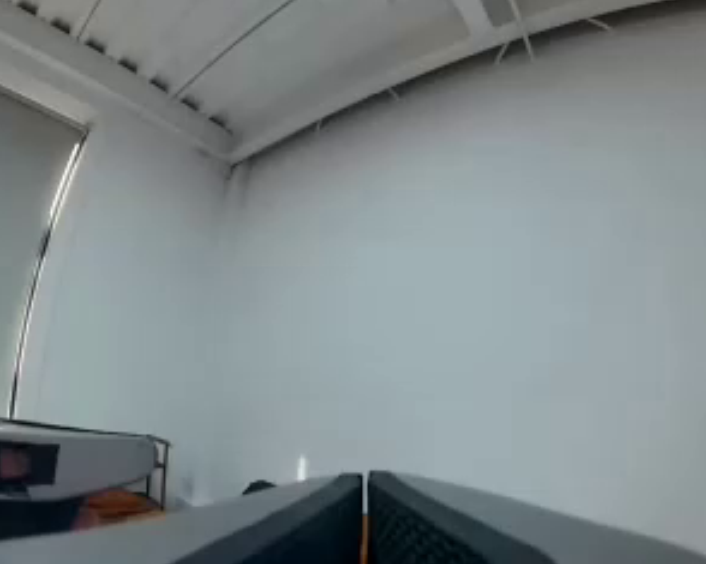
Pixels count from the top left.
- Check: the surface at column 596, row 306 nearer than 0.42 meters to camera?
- no
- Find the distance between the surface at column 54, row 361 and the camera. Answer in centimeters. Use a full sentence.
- Seen from the camera, the surface at column 54, row 361 lies at a depth of 149.2 centimeters.
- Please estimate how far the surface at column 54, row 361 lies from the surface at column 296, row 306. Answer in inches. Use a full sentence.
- The distance from the surface at column 54, row 361 to the surface at column 296, row 306 is 49.9 inches.
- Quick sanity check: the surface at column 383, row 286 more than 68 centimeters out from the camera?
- yes
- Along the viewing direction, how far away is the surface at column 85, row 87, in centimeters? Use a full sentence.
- The depth of the surface at column 85, row 87 is 164.0 centimeters.
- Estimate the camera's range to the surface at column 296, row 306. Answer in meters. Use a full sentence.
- Relative to the camera, the surface at column 296, row 306 sits at a depth of 1.778 meters.
